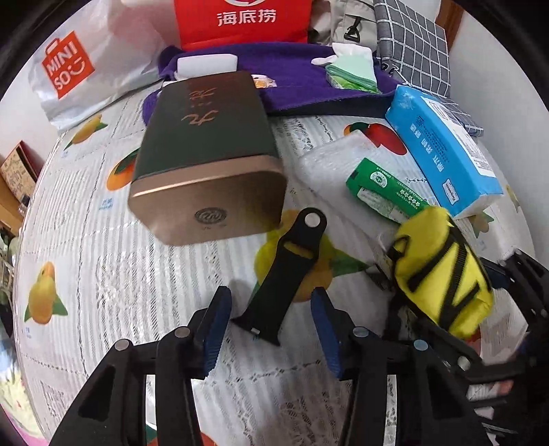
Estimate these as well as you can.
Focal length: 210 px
pixel column 160, row 95 depth ... 4.7 in
depth diff pixel column 106, row 125 - pixel column 375, row 283 ... 2.4 in
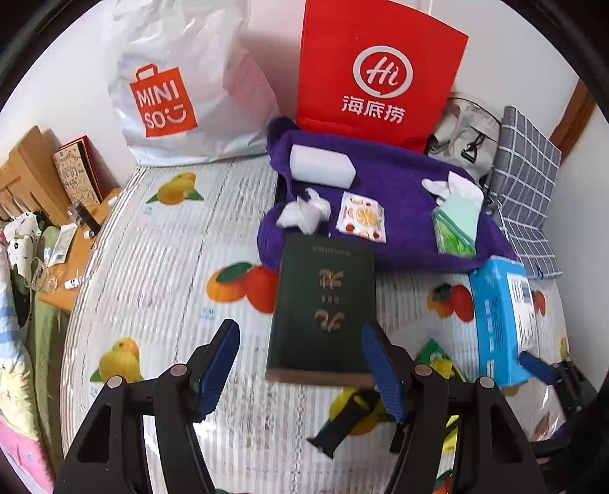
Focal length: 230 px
pixel column 315, row 75 depth ... 9.6 in
depth diff pixel column 391, row 219 - pixel column 445, row 391 ... 9.1 in
